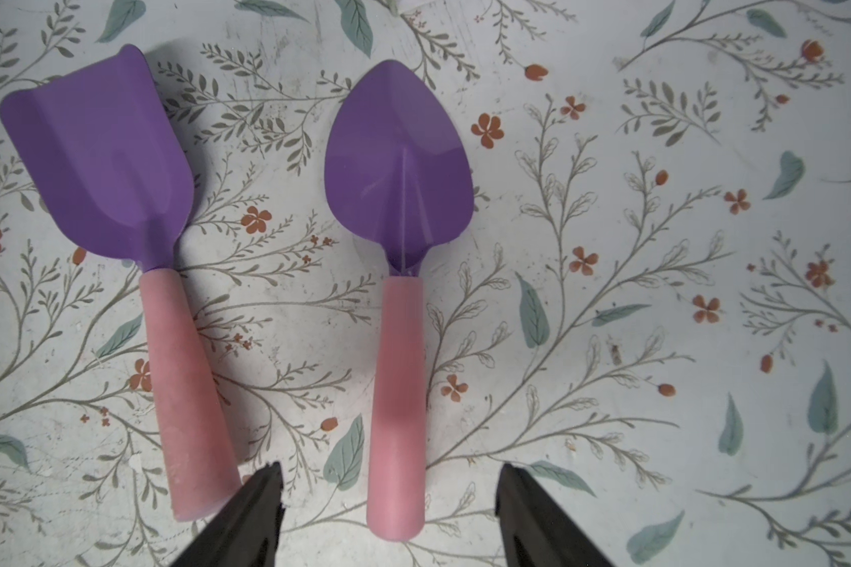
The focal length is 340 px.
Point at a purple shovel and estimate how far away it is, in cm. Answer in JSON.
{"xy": [86, 126], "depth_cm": 16.6}
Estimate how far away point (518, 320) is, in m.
0.169
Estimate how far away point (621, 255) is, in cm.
17.1
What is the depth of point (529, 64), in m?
0.182
